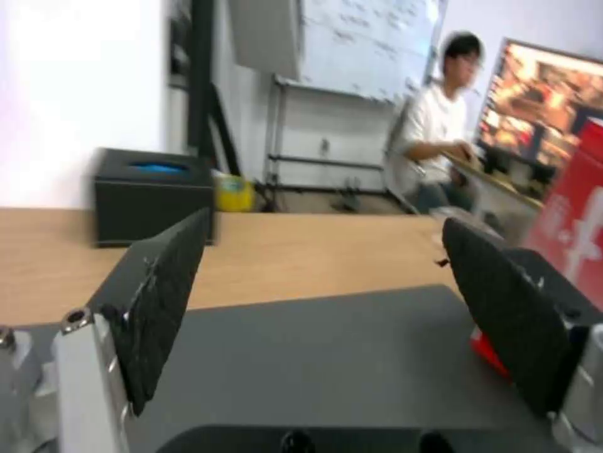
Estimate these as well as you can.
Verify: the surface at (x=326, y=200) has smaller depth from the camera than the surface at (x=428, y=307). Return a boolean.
False
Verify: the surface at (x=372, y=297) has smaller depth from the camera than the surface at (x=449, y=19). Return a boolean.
True
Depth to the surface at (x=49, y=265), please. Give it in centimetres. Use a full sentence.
Relative to the camera, the surface at (x=49, y=265) sits at a depth of 46.2 cm.
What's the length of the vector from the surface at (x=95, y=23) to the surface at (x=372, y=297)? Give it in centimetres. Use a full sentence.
Taking depth into account, the surface at (x=95, y=23) and the surface at (x=372, y=297) are 59.0 cm apart.
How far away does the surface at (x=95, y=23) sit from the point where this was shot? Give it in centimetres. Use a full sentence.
From the lens, the surface at (x=95, y=23) is about 51.0 cm away.
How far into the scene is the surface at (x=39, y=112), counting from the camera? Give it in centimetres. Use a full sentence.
The picture puts the surface at (x=39, y=112) at a depth of 52.3 cm.
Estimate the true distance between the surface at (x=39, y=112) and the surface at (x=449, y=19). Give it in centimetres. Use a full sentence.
The real-world distance between the surface at (x=39, y=112) and the surface at (x=449, y=19) is approximately 368.3 cm.
